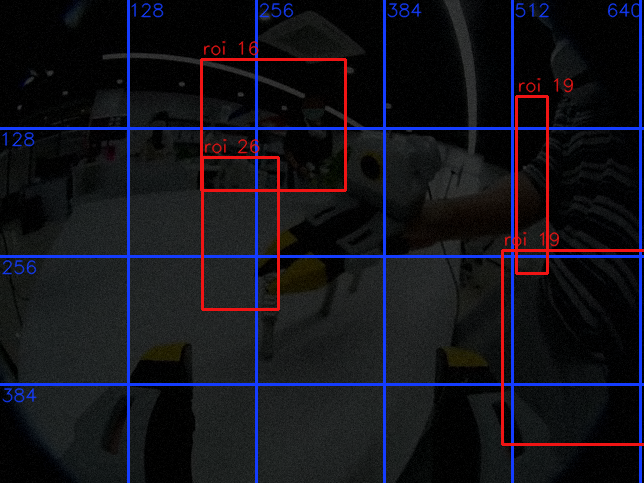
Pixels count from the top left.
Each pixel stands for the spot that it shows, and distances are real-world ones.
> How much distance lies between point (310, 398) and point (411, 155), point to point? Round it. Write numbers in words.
twenty-four centimetres
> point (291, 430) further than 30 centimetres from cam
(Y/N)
N
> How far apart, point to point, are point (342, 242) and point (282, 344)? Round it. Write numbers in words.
fourteen centimetres
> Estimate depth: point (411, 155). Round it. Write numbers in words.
sixteen centimetres
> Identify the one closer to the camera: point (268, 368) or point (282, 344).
point (268, 368)
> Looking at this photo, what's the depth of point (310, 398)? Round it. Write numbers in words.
seventeen centimetres
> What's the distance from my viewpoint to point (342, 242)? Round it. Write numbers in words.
eighteen centimetres
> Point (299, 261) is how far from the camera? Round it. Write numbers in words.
seventeen centimetres
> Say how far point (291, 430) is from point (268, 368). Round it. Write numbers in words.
seven centimetres
